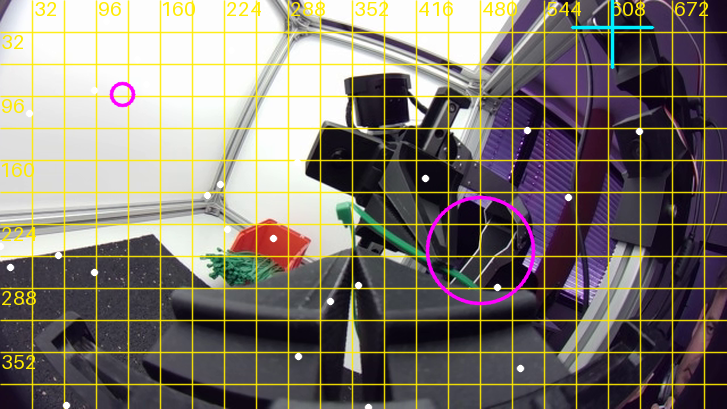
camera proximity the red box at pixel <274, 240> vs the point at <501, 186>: the point at <501, 186>
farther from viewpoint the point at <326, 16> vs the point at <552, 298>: the point at <552, 298>
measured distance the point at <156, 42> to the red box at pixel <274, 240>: 63.0 cm
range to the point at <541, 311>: 128.0 cm
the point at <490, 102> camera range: 69.8 cm
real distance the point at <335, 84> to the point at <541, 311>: 189.7 cm
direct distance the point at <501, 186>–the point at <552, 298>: 171.4 cm
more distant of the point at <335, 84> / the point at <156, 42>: the point at <335, 84>
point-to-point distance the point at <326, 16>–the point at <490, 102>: 60.5 cm
